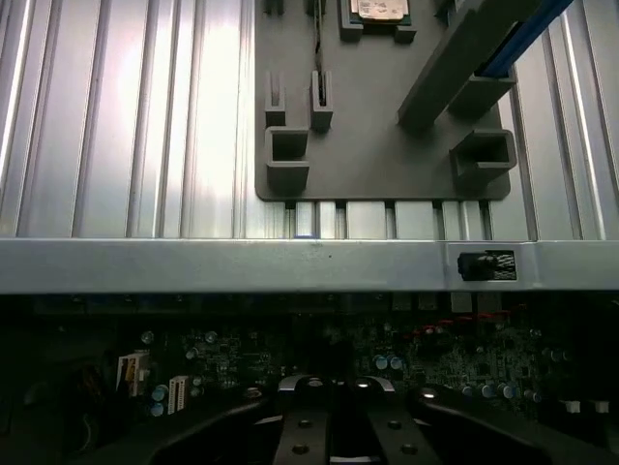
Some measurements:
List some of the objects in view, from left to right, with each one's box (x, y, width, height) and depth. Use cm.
1. silver metal bar: [0, 239, 619, 55]; 11.3 cm
2. silver metal bar: [19, 0, 81, 237]; 28.4 cm
3. silver metal bar: [74, 0, 74, 237]; 28.7 cm
4. silver metal bar: [127, 0, 50, 237]; 30.1 cm
5. silver metal bar: [160, 0, 35, 238]; 28.9 cm
6. silver metal bar: [188, 0, 54, 237]; 29.4 cm
7. silver metal bar: [294, 202, 21, 36]; 30.1 cm
8. silver metal bar: [317, 202, 20, 37]; 30.2 cm
9. silver metal bar: [346, 202, 40, 37]; 30.3 cm
10. silver metal bar: [396, 202, 39, 38]; 30.6 cm
11. silver metal bar: [442, 202, 20, 39]; 31.1 cm
12. black plastic latch: [457, 251, 59, 30]; 12.4 cm
13. silver metal bar: [459, 202, 26, 38]; 30.8 cm
14. blue plastic strip: [479, 0, 95, 78]; 24.7 cm
15. silver metal bar: [489, 95, 40, 145]; 31.3 cm
16. silver metal bar: [516, 40, 58, 200]; 32.5 cm
17. silver metal bar: [548, 21, 53, 219]; 33.4 cm

